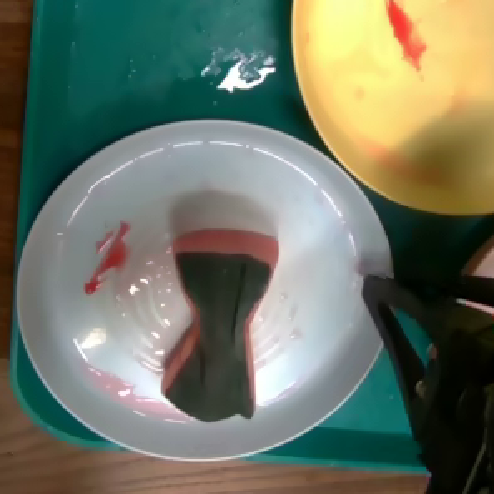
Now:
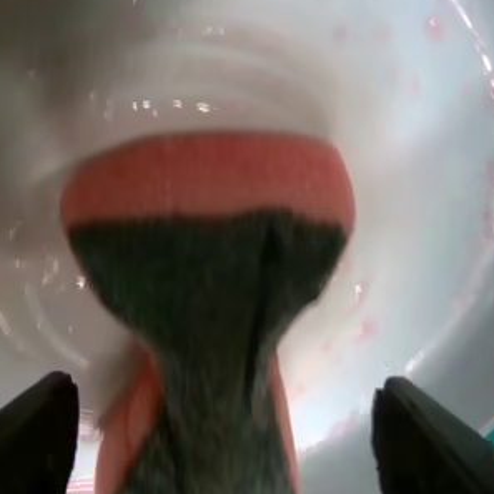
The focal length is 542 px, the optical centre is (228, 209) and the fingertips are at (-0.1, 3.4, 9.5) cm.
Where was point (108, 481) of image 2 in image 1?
[170, 377]
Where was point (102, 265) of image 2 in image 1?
[187, 266]
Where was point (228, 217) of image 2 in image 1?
[229, 256]
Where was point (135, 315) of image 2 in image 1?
[196, 285]
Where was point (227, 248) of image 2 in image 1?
[228, 267]
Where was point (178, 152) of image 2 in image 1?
[217, 236]
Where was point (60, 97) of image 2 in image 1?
[177, 212]
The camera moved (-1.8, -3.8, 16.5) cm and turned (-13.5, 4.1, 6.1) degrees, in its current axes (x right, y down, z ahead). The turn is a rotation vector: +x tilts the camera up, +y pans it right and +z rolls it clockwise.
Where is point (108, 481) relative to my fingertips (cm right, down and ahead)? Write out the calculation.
Same point in image 1: (170, 377)
Lens distortion: small
With the camera's turn undone = (170, 377) rotated by (13.5, -4.1, -6.1) degrees = (145, 252)
Parallax in y = 252 - 481 = -229 px
Pixels from centre = 252 - 209 = 43 px
Depth = (focal length * move down - pixels from centre * move ahead) / parallax = (542 * (-3.8) - 43 * 16.5) / (-229) = (-2059.6 - 709.5) / (-229) = -2769.1 / (-229) = 12.1 cm
Right of the camera = (x - centre x) * depth / focal length = (108 - 228) * 12.1 / 542 = -2.7 cm
Down from the camera = (y - centre y) * depth / focal length = (481 - 209) * 12.1 / 542 = 6.1 cm
From the fingertips = (right, down, depth) - fingertips = (-2.7, 6.1, 12.1) - (-0.1, 3.4, 9.5) = (-2.6, 2.7, 2.6) cm
Would the fingertips close on that exact spot? no
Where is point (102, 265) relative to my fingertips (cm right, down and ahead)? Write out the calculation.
Same point in image 1: (187, 266)
Lens distortion: small
With the camera's turn undone = (187, 266) rotated by (13.5, -4.1, -6.1) degrees = (147, 144)
Parallax in y = 144 - 265 = -121 px
Pixels from centre = 144 - 209 = -65 px
Depth = (focal length * move down - pixels from centre * move ahead) / parallax = (542 * (-3.8) - (-65) * 16.5) / (-121) = (-2059.6 - (-1072.5)) / (-121) = -987.1 / (-121) = 8.2 cm
Right of the camera = (x - centre x) * depth / focal length = (102 - 228) * 8.2 / 542 = -1.9 cm
Down from the camera = (y - centre y) * depth / focal length = (265 - 209) * 8.2 / 542 = 0.8 cm
From the fingertips = (right, down, depth) - fingertips = (-1.9, 0.8, 8.2) - (-0.1, 3.4, 9.5) = (-1.8, -2.6, -1.3) cm
Would the fingertips close on that exact spot? no
